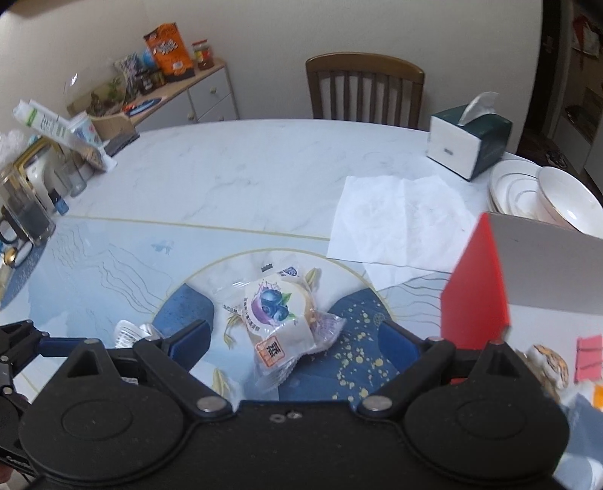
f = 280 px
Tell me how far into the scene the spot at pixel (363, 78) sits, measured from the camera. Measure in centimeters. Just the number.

90.5

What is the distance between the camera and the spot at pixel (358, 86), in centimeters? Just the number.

93.1

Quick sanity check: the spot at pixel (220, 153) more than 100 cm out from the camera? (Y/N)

N

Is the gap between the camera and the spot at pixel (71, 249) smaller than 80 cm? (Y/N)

Y

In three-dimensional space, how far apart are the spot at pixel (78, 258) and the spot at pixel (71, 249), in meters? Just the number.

0.044

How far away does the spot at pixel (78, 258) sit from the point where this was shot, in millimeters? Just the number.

343

